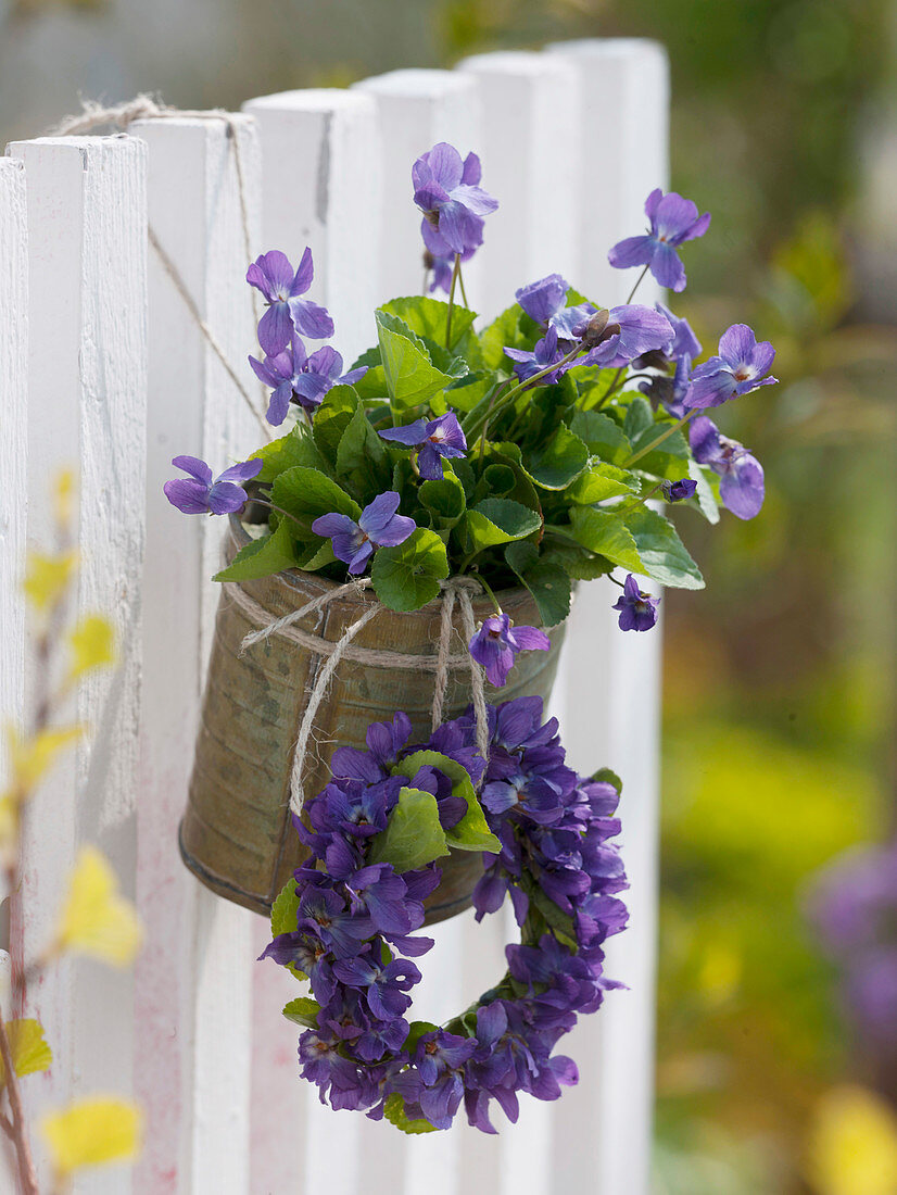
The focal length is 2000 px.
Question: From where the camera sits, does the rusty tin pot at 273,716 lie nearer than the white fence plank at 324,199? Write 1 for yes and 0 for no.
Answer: 1

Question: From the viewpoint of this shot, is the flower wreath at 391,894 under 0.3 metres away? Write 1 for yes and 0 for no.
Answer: 0

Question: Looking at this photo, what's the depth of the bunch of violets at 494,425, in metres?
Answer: 0.454 metres

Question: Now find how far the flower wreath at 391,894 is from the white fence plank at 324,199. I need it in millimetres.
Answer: 202 millimetres

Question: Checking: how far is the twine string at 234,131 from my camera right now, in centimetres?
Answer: 48.7 centimetres

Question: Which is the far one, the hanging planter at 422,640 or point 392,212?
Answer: Point 392,212

